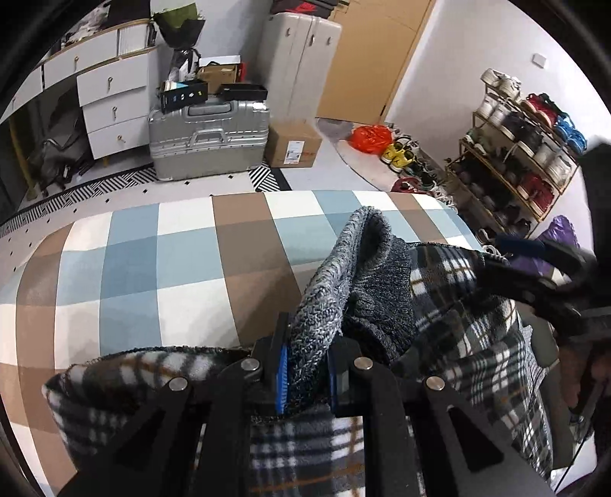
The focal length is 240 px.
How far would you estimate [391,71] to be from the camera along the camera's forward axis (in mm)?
1330

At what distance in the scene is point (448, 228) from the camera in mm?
368

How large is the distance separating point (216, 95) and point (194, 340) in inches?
38.14

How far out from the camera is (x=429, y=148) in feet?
4.789

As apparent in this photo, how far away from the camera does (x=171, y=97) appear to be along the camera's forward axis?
0.599 metres

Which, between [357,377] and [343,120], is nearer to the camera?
[357,377]

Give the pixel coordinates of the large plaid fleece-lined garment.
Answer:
(450, 291)

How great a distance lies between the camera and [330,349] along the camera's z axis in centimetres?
9.2

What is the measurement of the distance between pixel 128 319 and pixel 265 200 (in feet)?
0.707

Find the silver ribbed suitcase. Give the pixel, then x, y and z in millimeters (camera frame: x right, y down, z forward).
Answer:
(207, 139), at (-397, -489, 800)

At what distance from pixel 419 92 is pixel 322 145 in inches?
39.94

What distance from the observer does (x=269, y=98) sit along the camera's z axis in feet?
3.040

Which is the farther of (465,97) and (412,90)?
(412,90)

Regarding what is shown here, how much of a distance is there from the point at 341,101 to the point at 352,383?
1960 millimetres

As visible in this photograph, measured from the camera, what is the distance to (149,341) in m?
0.165

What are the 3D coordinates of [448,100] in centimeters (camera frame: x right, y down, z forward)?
(101.6, -113.8, 114.8)

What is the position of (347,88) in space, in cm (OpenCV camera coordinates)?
(31.8, -132.1, 142.4)

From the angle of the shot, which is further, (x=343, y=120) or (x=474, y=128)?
(x=343, y=120)

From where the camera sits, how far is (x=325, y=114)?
63.09 inches
